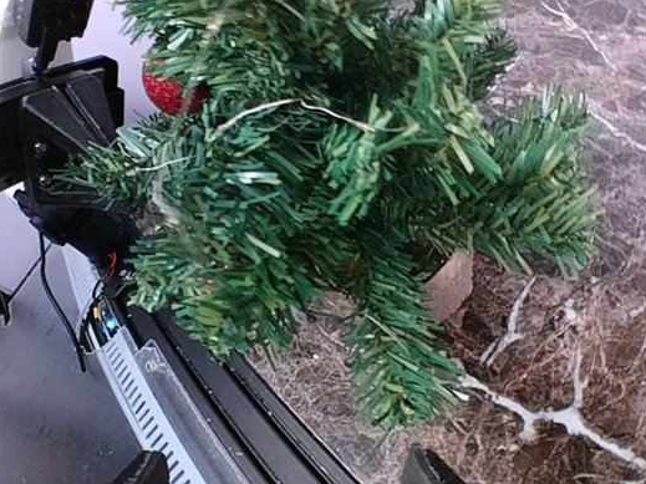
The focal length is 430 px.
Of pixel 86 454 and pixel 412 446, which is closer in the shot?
pixel 412 446

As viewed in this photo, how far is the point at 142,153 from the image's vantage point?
16.9 cm

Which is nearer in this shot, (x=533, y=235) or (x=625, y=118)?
(x=533, y=235)

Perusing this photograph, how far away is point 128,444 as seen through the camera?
12.98 inches

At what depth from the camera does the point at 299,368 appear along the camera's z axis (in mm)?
309

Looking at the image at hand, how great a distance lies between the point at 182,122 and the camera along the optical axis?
0.553 feet

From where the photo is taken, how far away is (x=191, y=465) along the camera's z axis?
0.293m

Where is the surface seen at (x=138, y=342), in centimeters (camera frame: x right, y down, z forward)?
(-18.9, 10.4, 40.3)

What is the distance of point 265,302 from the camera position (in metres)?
0.142

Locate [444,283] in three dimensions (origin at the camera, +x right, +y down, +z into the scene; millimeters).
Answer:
(72, 24, 243)

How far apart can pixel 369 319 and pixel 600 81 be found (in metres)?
0.353

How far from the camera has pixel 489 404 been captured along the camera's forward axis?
23.6 centimetres

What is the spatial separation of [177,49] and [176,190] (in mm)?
65

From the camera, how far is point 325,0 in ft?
0.426

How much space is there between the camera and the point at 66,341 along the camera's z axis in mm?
461

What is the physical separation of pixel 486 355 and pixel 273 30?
0.224 meters

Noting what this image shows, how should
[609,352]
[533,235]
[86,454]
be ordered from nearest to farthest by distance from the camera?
[533,235], [609,352], [86,454]

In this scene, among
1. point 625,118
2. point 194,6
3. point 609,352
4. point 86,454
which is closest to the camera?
point 194,6

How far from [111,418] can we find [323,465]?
231mm

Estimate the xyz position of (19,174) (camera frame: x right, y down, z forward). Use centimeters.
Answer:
(-16.8, -3.9, 19.3)

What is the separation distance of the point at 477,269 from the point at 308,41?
21.1 cm

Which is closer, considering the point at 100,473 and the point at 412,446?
the point at 412,446

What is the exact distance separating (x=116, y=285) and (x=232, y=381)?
0.233m
